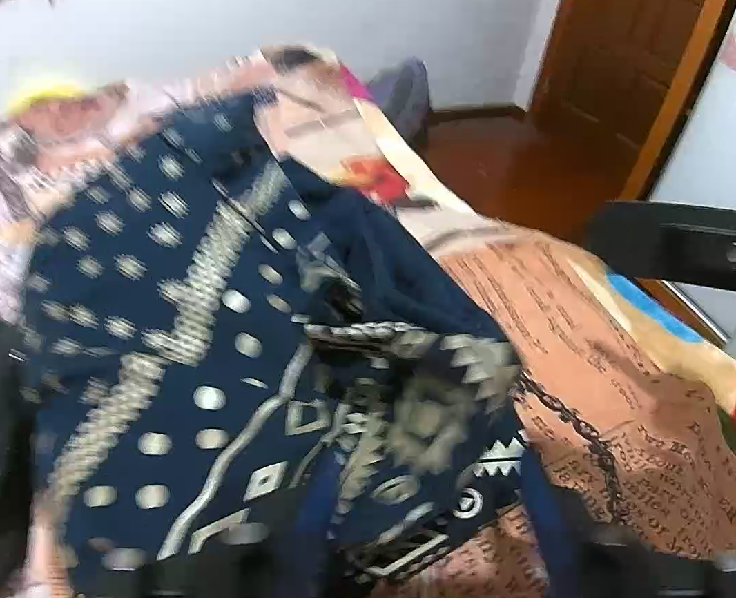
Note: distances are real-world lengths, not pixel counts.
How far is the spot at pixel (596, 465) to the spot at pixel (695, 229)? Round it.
13 centimeters
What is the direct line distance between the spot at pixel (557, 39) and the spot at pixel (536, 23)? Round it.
Best guess: 13 centimeters.
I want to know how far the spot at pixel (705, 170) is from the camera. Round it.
Approximately 86 centimeters.
